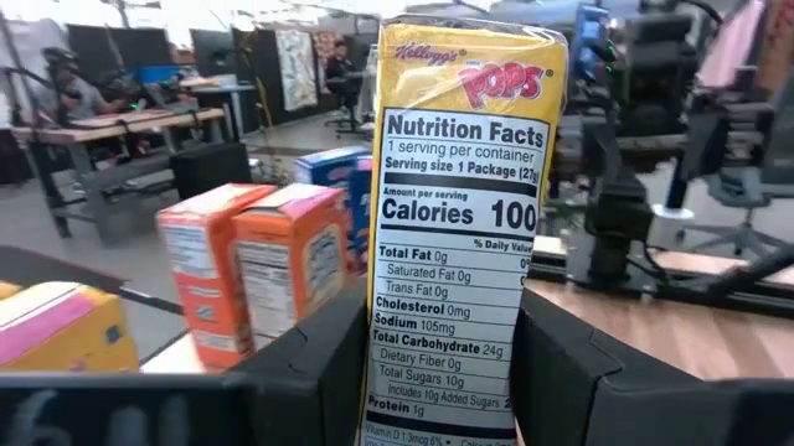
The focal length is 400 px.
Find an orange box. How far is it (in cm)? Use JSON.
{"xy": [290, 224], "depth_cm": 23.7}
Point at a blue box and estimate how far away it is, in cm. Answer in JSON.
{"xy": [326, 167], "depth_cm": 36.8}
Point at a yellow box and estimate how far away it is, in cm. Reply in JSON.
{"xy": [65, 332], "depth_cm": 14.7}
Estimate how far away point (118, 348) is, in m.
0.17
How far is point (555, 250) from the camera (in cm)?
74.8
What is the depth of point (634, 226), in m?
0.58
